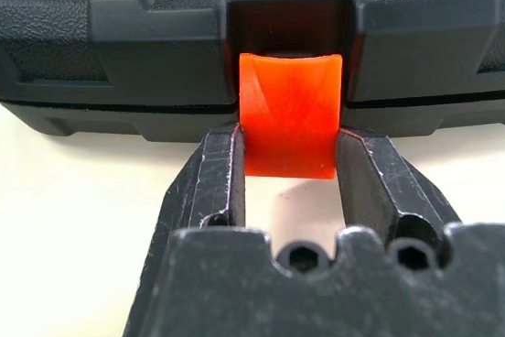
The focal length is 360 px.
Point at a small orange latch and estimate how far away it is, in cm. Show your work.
Pixel: (289, 96)
Edge pixels: (288, 176), (291, 59)
Size in the image = √((291 - 288)² + (176 - 59)²) = 117 px
Actual size ≈ 3.3 cm
Distance from the camera = focal length · actual size / size in the image = 360 · 3.3 / 117 = 10.2 cm
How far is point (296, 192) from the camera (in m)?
0.128
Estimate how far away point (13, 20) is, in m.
0.102
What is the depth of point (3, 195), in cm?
13.9
